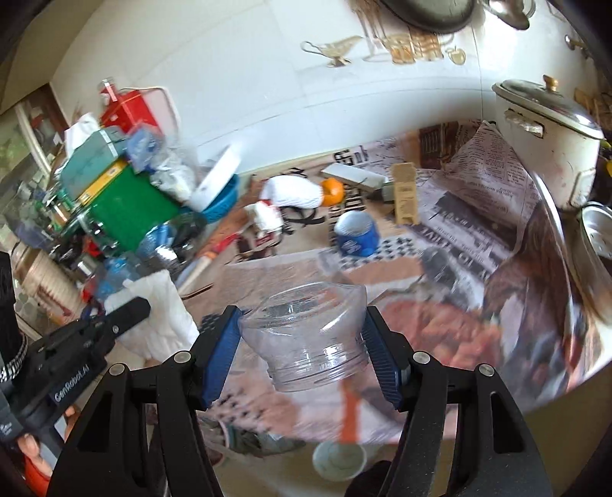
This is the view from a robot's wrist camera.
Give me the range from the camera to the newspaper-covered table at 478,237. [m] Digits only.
0.287
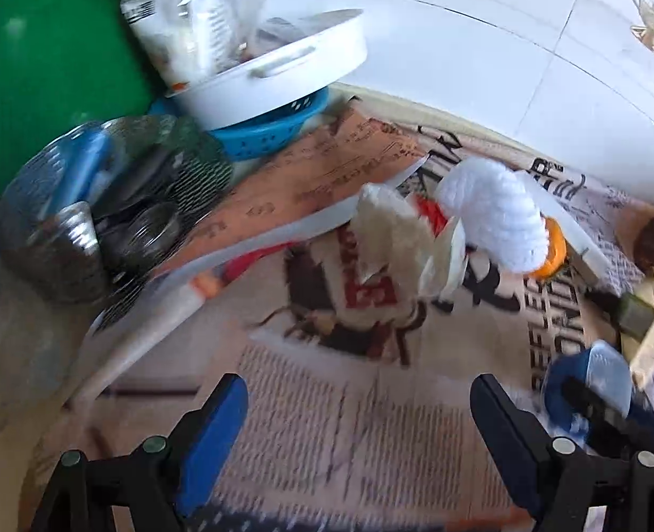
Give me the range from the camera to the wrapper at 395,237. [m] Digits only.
0.181
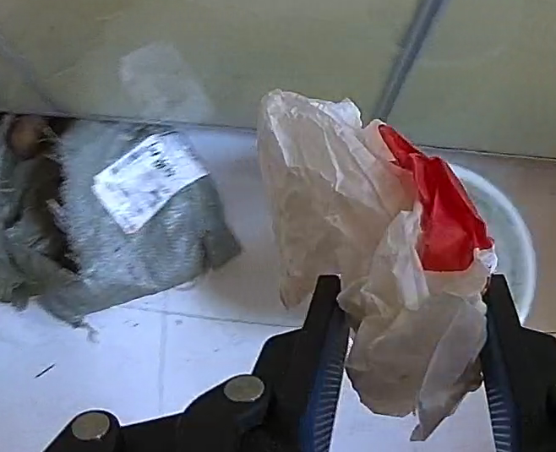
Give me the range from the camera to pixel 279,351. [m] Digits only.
0.094
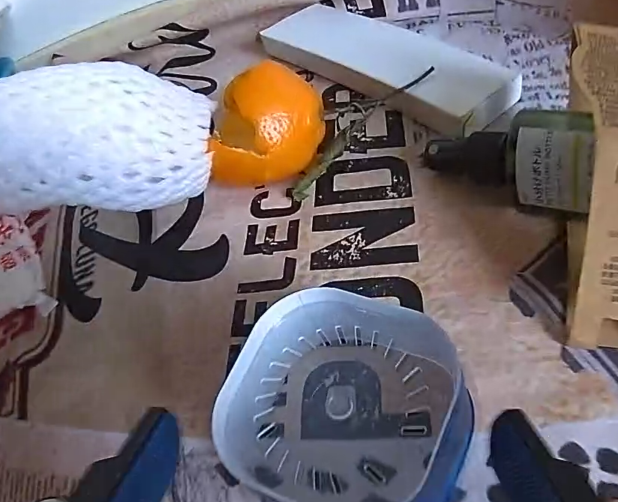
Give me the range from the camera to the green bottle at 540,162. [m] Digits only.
0.142
